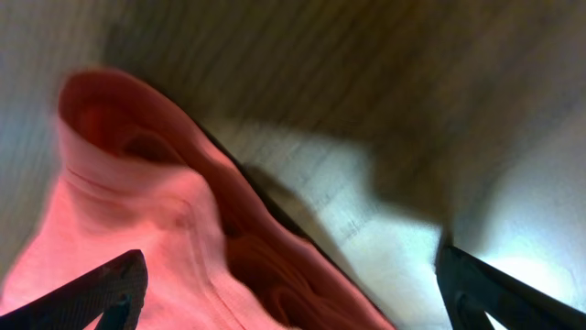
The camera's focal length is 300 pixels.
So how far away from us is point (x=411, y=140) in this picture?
approx. 82 mm
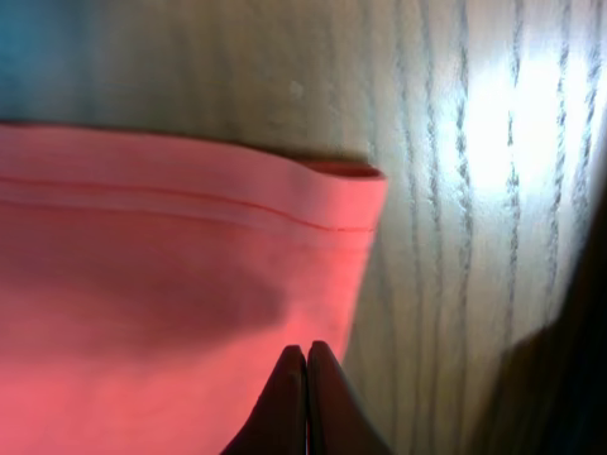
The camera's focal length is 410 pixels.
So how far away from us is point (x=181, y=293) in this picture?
approx. 108 mm
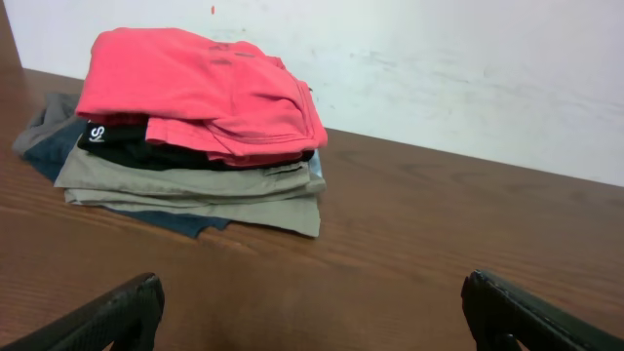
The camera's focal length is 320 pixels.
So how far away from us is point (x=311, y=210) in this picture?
approx. 358 mm
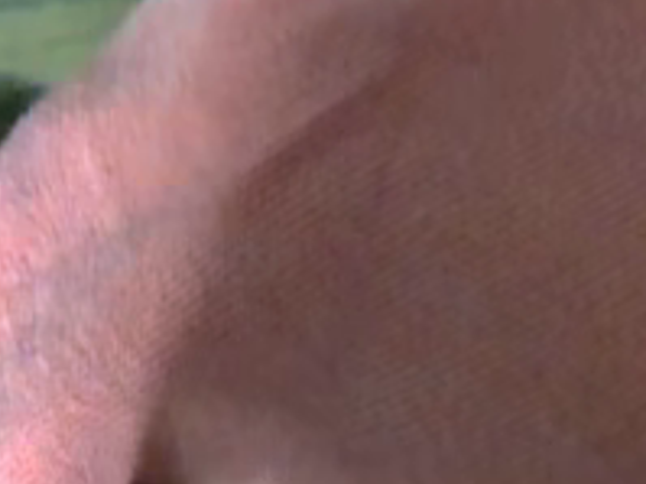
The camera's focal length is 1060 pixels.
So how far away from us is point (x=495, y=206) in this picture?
approx. 91 mm
